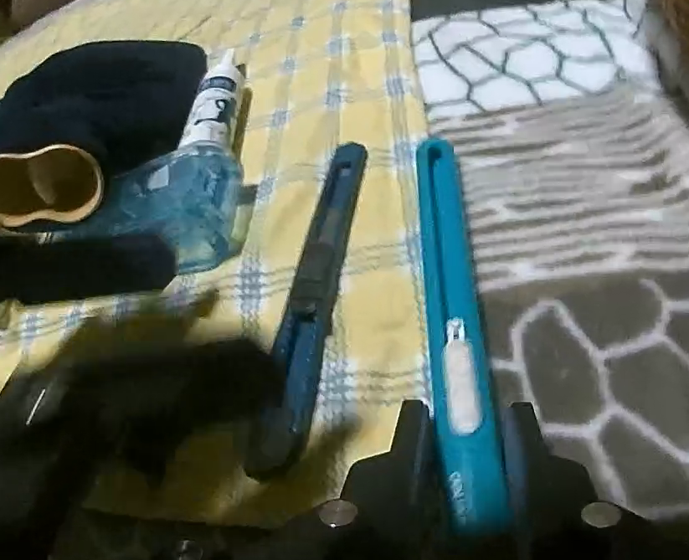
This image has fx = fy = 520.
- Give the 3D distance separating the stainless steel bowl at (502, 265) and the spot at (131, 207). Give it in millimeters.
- stainless steel bowl not visible
- Estimate the distance from the camera to the spot at (426, 279). Give it in millimeters.
- 150 mm
- Find a yellow plaid cloth. Give the pixel, then the depth in millimeters.
- (322, 2), 294 mm
- Which lies at the greater depth: the spot at (610, 38) or the teal utility knife at (449, 312)?
- the spot at (610, 38)
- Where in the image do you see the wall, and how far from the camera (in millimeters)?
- not in this picture
